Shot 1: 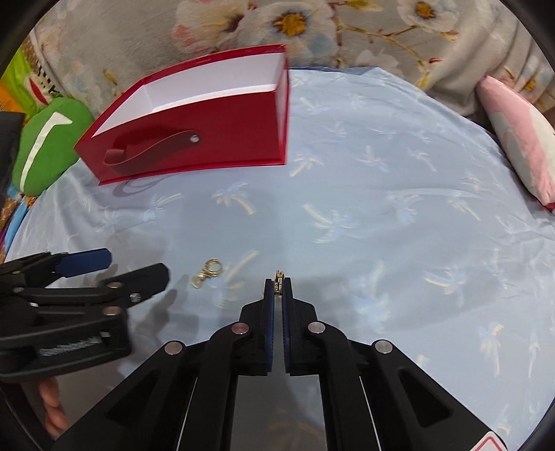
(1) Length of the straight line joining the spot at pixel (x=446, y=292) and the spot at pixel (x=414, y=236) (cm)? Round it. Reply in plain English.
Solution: roughly 6 cm
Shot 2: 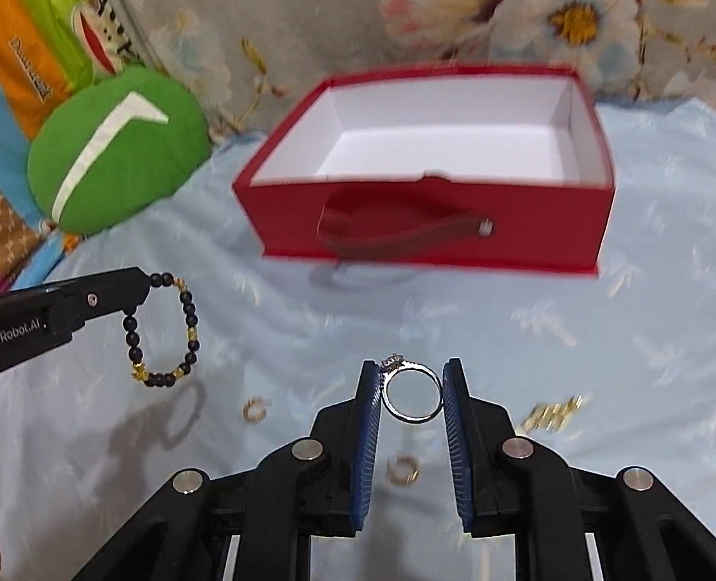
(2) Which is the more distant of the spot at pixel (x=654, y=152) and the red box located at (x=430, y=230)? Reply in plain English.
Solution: The spot at pixel (x=654, y=152) is deeper.
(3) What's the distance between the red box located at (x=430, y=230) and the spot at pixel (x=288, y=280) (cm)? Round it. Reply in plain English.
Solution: About 15 cm apart.
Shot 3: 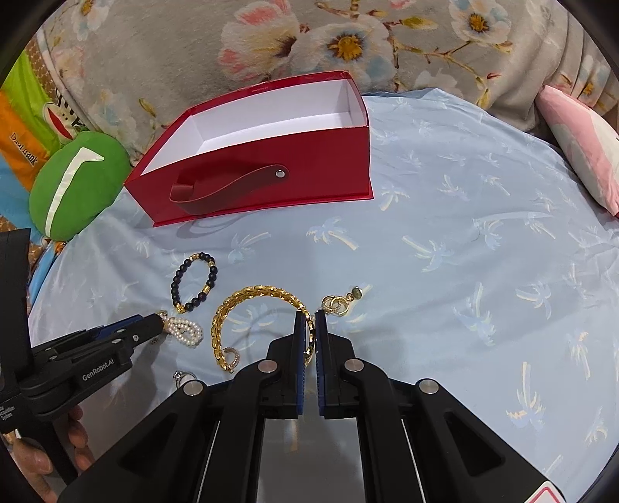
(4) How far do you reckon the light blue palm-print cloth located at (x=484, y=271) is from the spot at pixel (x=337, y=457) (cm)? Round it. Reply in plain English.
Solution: About 19 cm.
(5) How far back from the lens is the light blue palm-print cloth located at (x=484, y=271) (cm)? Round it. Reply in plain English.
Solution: 18 cm.
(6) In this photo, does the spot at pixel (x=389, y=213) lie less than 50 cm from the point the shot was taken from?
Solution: yes
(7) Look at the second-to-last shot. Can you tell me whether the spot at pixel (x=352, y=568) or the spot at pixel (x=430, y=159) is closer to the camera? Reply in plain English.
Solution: The spot at pixel (x=352, y=568) is closer.
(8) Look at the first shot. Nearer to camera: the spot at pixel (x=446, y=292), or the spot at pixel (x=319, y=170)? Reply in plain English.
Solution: The spot at pixel (x=446, y=292) is closer.
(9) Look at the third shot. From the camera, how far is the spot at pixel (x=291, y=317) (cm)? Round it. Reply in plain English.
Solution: Estimated at 18 cm.
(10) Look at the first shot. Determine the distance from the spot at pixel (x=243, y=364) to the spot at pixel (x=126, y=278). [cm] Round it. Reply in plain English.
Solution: Somewhere around 8 cm.
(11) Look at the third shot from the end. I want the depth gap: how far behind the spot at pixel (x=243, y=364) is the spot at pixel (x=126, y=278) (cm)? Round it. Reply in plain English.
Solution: The spot at pixel (x=126, y=278) is farther by 3 cm.
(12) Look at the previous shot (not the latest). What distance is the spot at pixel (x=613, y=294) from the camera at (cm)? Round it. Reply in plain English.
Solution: Somewhere near 27 cm.
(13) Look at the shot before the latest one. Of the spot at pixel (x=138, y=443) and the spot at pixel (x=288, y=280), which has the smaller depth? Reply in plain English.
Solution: The spot at pixel (x=138, y=443) is in front.
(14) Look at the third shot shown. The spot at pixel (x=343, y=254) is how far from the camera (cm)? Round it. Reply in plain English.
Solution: Its depth is about 22 cm.
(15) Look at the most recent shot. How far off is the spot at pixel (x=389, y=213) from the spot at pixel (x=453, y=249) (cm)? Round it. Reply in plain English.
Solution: Around 8 cm, point to point.
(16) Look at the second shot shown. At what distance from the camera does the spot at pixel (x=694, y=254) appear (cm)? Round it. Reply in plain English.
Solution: I'd estimate 27 cm.
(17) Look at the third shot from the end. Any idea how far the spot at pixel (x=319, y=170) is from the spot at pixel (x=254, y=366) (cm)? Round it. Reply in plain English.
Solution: About 21 cm.
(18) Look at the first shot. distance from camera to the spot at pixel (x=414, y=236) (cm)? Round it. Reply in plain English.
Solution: 17 cm, roughly.
